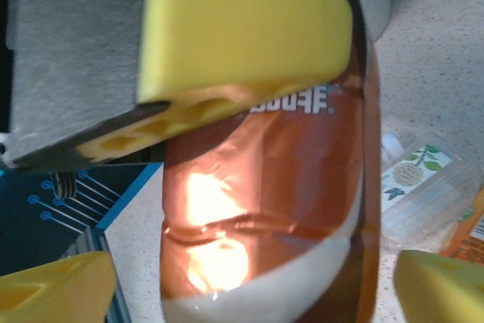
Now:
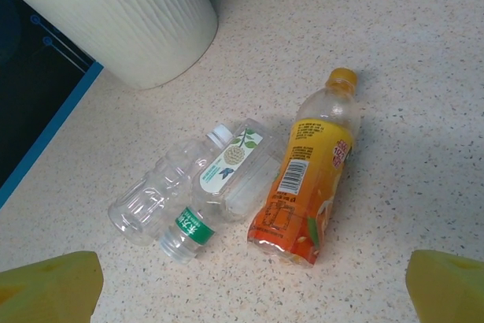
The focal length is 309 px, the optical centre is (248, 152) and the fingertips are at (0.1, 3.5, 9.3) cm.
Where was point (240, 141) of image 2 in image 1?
[417, 159]
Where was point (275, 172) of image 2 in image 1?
[456, 206]
